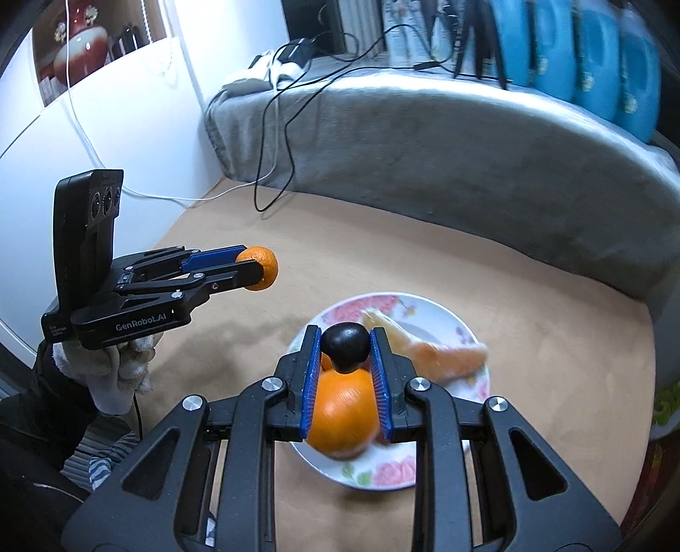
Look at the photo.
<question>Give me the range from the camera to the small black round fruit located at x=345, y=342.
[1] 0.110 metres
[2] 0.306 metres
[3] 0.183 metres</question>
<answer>[1] 0.110 metres</answer>
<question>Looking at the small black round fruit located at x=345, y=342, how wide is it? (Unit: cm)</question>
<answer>2.0 centimetres.</answer>
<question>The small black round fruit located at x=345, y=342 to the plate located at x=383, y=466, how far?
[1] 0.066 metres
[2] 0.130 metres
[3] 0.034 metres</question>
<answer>[2] 0.130 metres</answer>
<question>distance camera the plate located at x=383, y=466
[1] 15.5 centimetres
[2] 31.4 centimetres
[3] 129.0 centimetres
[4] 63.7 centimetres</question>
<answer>[1] 15.5 centimetres</answer>
